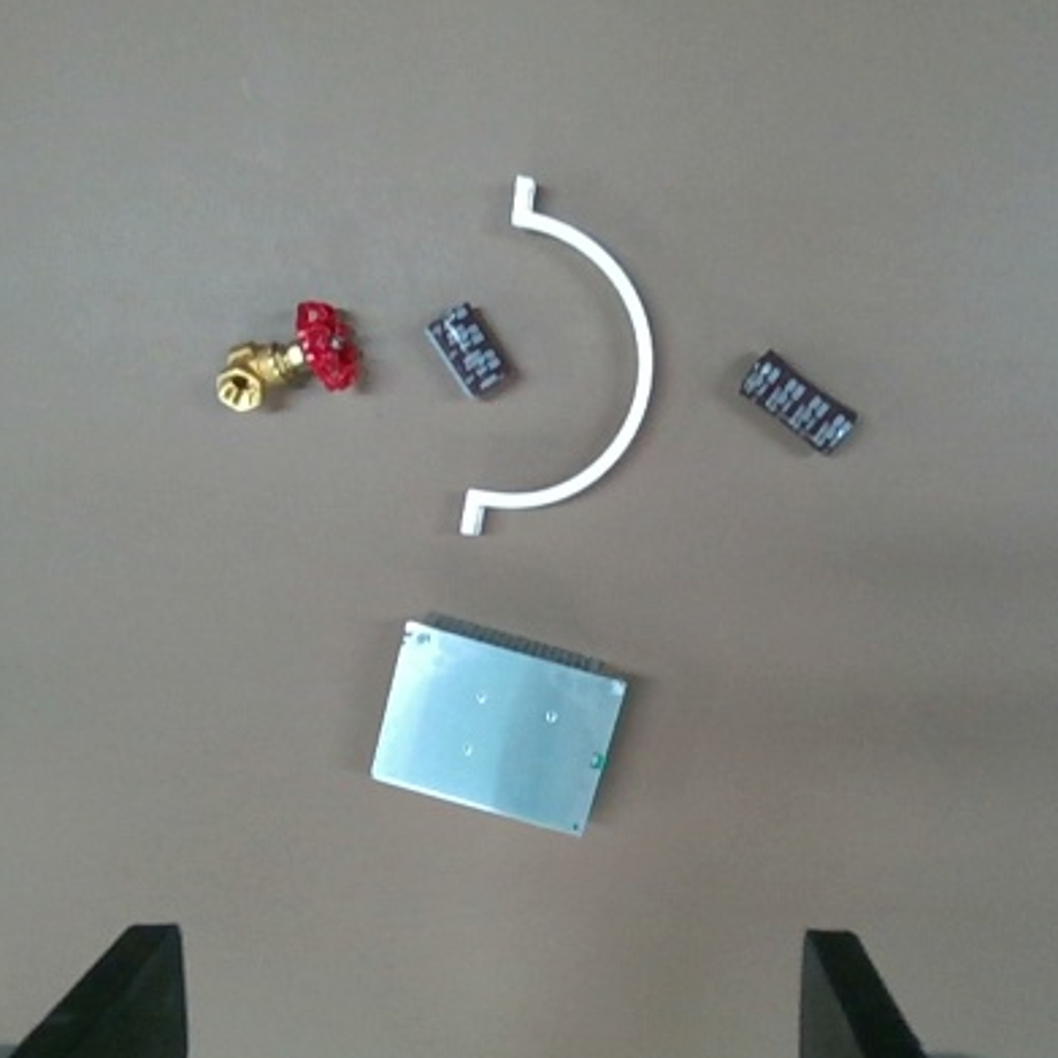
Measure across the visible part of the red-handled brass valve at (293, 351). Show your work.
True span ≈ 7.3 cm
Endpoints: (226, 368), (352, 338)
Apparent span = √((352 - 226)² + (368 - 338)²) = 130 px
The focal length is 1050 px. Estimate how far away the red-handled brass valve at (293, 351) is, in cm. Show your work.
Distance from the camera = focal length × true span / apparent span = 1050 × 7.3 / 130 = 59.0 cm
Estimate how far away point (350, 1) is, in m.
0.57
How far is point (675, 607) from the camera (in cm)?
62.3
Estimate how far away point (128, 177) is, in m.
0.60
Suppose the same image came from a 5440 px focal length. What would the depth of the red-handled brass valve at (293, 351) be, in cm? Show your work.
Distance from the camera = focal length × true span / apparent span = 5440 × 7.3 / 130 = 305.5 cm
